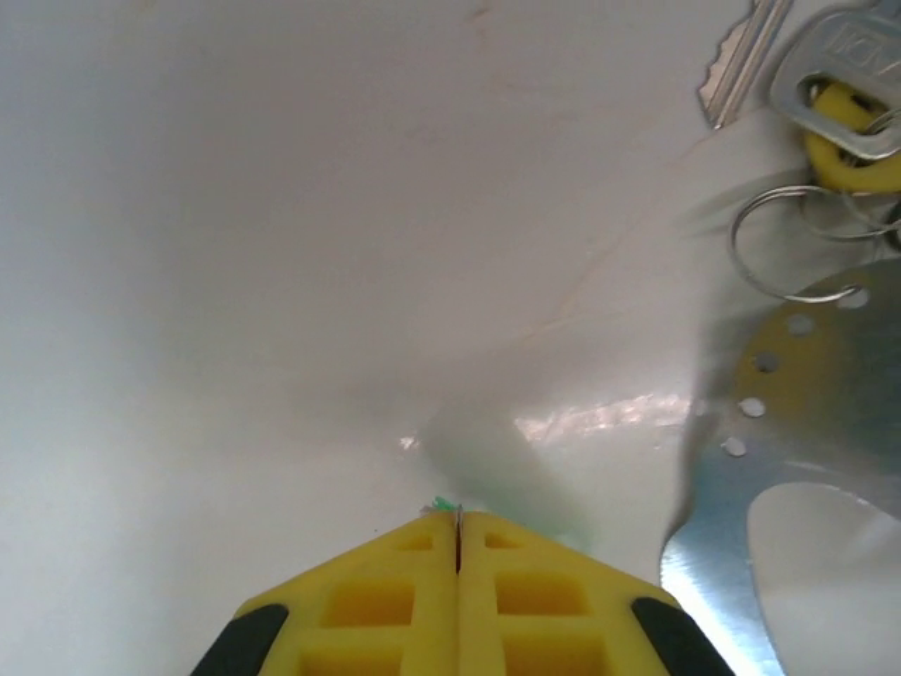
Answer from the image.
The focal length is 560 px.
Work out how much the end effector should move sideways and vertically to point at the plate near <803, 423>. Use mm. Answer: Right by 66 mm and up by 11 mm
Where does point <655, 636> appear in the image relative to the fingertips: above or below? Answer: Below
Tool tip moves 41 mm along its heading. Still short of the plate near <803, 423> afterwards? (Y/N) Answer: N
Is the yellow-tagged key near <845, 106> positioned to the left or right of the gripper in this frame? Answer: Right
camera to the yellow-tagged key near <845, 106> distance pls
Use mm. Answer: 95 mm
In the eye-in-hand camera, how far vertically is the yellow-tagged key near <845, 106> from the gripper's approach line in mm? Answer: Up by 67 mm
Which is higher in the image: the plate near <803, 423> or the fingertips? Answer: The plate near <803, 423>
